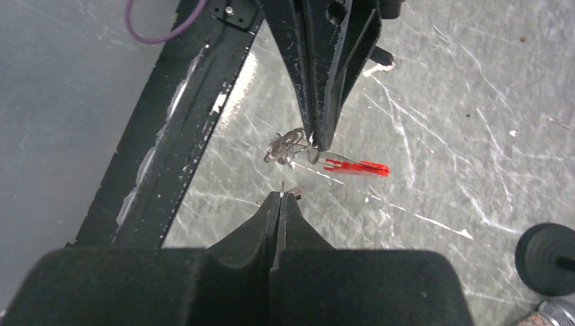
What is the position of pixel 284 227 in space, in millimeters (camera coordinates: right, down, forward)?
(-3, 22, 97)

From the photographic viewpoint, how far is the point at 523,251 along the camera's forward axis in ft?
1.449

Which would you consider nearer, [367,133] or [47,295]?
[47,295]

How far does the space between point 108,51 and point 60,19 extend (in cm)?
8.9

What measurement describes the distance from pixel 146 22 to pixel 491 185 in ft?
1.944

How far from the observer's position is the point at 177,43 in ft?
1.464

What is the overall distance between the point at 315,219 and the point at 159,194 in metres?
0.236

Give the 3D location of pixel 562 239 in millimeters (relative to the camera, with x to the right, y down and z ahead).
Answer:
(409, 118, 441)

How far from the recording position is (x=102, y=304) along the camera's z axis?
0.097 feet

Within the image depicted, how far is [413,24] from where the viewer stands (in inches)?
18.41

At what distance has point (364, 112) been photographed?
45.6cm

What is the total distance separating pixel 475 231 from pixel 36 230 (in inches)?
25.92

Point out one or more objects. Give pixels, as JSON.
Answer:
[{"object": "red clip", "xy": [356, 166]}]

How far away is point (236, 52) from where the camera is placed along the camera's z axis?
1.487 feet

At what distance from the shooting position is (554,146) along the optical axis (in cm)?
46.5

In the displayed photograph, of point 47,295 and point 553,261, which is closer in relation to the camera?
point 47,295

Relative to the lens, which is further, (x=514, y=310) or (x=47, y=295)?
(x=514, y=310)

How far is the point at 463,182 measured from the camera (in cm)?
45.7
